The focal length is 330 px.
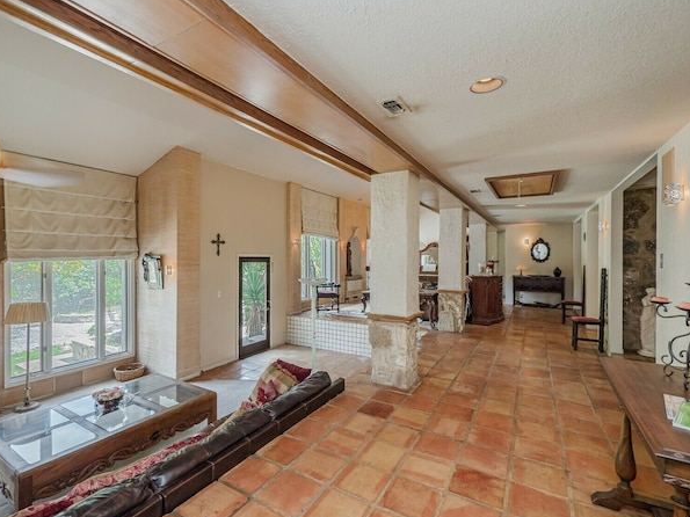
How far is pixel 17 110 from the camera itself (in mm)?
3479

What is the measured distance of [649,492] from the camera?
203 cm

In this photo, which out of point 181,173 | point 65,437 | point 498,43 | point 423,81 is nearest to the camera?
point 498,43

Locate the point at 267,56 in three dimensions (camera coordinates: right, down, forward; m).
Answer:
(-0.40, -1.03, 1.67)

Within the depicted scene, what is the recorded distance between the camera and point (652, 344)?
512 cm

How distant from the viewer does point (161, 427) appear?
3.17 m

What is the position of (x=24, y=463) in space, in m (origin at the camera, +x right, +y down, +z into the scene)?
(-2.35, 1.50, 2.39)

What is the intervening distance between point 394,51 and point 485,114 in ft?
3.82

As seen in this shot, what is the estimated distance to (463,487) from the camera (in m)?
2.01

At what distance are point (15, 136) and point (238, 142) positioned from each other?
2.54 metres

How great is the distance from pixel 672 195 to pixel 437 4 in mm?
2810

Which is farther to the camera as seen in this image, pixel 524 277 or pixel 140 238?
pixel 524 277

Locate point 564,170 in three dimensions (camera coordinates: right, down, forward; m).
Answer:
(2.81, -1.13, 4.31)

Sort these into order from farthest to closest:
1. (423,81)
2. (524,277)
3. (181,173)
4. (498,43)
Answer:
1. (524,277)
2. (181,173)
3. (423,81)
4. (498,43)

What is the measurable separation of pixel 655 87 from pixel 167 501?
3793 mm

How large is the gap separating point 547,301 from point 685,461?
1011 centimetres

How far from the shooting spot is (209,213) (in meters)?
5.53

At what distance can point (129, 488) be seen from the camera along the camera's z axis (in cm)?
158

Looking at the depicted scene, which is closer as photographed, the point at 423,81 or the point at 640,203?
the point at 423,81

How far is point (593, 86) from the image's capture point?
216 cm

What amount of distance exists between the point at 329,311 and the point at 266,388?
474 centimetres

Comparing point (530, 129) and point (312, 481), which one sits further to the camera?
point (530, 129)

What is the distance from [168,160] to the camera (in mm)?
4967
